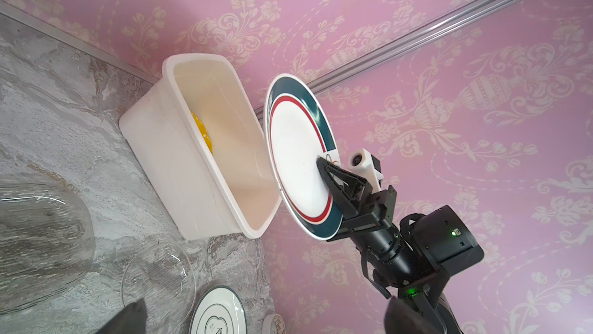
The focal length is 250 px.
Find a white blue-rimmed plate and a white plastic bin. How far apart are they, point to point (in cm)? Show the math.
White blue-rimmed plate: at (296, 126), depth ≈ 30.1 cm
White plastic bin: at (218, 193), depth ≈ 43.0 cm
Difference across the image ≈ 14.8 cm
Depth difference = 43.0 - 30.1 = 12.9 cm
Total distance = √(difference across the image² + depth difference²) = √(14.8² + 12.9²) = 19.6 cm
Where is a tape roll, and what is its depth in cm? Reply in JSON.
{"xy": [274, 325], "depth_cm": 69.8}
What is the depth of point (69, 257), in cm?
35.3
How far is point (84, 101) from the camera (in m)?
0.436
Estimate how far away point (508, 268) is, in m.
0.552
